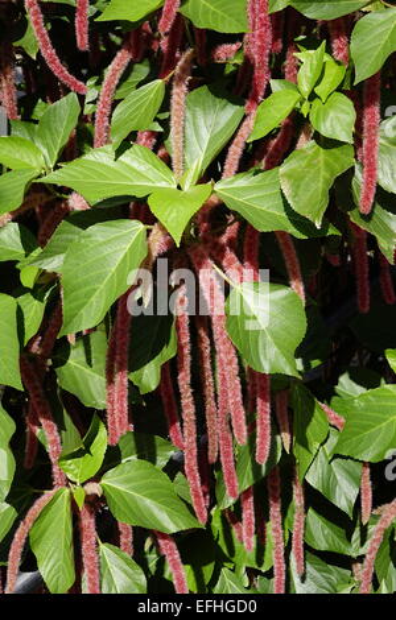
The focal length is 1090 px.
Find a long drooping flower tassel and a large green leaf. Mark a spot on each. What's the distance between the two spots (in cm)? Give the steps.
Long drooping flower tassel: pixel (189, 406), depth ≈ 118.8 cm
Large green leaf: pixel (114, 174), depth ≈ 111.8 cm
Gap across the image ≈ 25.6 cm
Depth gap = 118.8 - 111.8 = 7.0 cm
Distance = sqrt(gap across the image^2 + depth gap^2) = sqrt(25.6^2 + 7.0^2) = 26.5 cm
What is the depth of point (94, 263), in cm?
108.4
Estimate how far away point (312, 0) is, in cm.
108.0
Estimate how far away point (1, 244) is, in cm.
121.4
